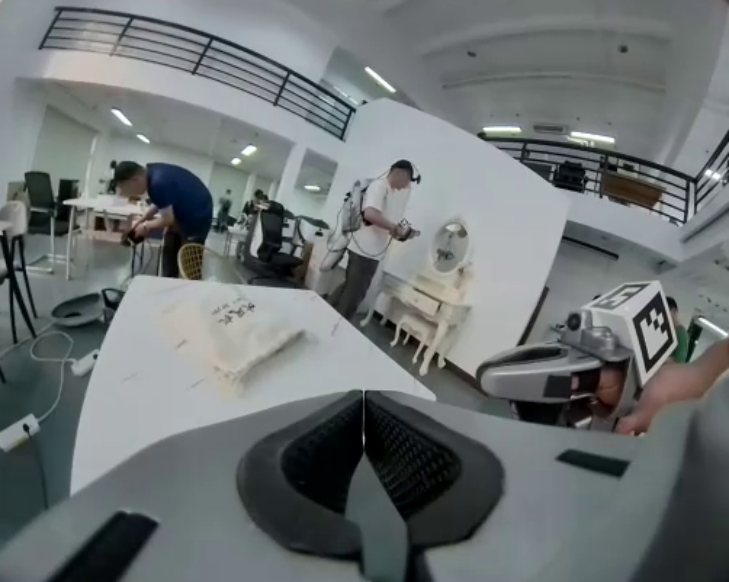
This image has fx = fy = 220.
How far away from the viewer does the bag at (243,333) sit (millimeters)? About 464 millimeters
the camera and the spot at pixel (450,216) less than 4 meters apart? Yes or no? Yes
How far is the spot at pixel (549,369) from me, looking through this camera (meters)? About 0.141 meters
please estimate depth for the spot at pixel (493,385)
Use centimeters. About 16.6 centimeters
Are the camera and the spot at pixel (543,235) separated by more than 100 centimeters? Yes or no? Yes
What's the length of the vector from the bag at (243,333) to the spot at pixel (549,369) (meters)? About 0.537 meters
